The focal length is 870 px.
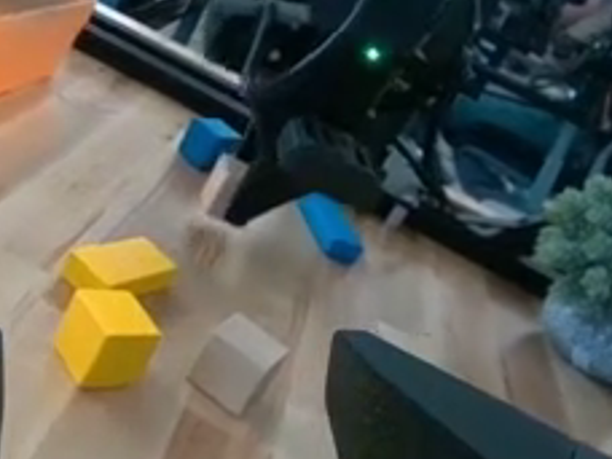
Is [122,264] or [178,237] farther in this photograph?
[178,237]

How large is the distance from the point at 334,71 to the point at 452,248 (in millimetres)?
340

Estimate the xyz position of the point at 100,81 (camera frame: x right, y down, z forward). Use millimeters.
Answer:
(-167, -121, 697)

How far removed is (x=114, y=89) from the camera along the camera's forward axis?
2.273 feet

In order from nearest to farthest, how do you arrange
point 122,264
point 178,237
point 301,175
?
point 122,264 → point 301,175 → point 178,237

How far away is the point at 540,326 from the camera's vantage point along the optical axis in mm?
713

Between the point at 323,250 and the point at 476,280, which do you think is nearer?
the point at 323,250

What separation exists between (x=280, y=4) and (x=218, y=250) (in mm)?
153

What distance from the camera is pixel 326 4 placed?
453 millimetres

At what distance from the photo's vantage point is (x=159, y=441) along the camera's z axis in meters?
0.356

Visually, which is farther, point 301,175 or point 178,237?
point 178,237

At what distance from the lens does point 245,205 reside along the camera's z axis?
50.8cm

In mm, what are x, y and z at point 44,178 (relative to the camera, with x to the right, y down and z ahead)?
(-155, -30, 500)

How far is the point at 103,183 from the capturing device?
53.5 cm

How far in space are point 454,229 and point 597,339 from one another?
15.6cm

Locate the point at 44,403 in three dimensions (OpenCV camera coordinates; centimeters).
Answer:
(-10.4, 7.0, 33.5)

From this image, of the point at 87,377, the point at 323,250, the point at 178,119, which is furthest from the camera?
the point at 178,119

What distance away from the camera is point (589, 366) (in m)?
0.665

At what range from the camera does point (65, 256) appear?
17.26 inches

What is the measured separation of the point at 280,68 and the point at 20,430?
0.825 ft

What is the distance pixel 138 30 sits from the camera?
80.3 centimetres

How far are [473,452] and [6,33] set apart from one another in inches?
19.80

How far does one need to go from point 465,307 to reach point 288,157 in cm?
25.6
